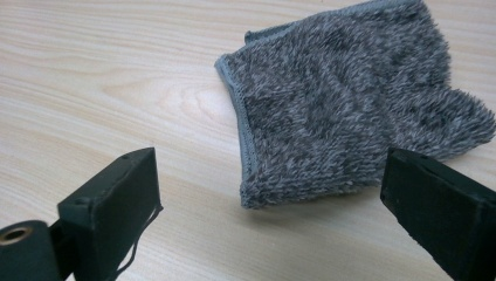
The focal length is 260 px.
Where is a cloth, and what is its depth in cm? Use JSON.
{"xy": [339, 100], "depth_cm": 14.9}
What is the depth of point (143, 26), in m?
0.253
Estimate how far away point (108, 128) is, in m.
0.204
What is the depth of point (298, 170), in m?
0.139
